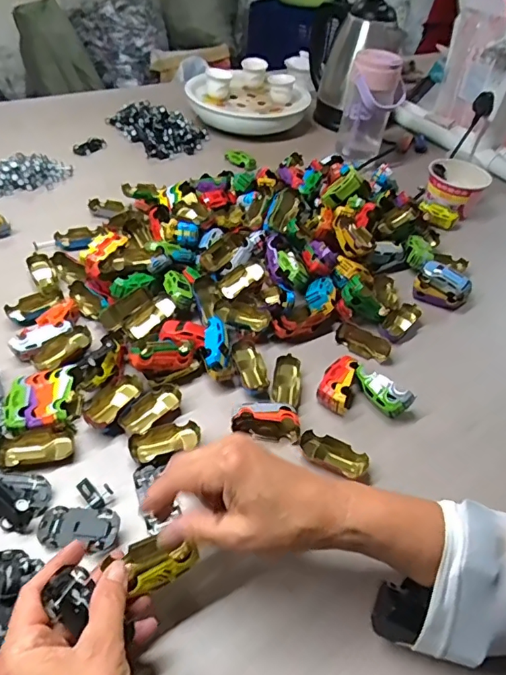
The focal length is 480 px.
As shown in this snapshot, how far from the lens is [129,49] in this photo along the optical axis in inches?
84.01

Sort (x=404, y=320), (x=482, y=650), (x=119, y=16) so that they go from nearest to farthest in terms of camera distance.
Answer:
(x=482, y=650)
(x=404, y=320)
(x=119, y=16)

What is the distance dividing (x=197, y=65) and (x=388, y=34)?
82.2 centimetres

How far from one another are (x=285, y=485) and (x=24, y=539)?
0.23m

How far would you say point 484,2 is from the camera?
0.86 metres

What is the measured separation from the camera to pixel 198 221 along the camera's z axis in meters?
0.65

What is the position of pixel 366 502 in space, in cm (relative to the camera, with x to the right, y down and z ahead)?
(7.7, 11.2, 32.5)

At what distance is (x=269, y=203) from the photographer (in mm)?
677

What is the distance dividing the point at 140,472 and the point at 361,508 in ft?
0.66

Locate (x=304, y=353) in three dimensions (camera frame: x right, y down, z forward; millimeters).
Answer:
(61, 18, 562)

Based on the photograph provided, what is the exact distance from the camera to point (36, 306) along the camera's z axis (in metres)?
0.57

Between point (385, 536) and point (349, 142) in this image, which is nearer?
point (385, 536)

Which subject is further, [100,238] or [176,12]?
[176,12]

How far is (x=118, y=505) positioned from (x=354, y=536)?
0.20 m

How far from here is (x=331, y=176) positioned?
72.3cm

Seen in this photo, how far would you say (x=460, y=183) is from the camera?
2.573 feet

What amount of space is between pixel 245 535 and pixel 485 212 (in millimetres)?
742

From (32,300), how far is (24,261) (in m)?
0.09

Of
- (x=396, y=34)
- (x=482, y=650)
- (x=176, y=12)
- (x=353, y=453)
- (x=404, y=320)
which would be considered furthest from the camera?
(x=176, y=12)

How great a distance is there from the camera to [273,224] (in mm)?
654

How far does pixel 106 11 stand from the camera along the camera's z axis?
6.687 feet

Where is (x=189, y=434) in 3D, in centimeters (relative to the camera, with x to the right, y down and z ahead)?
(-6.1, 9.3, 45.8)

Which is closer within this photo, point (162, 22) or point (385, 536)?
point (385, 536)
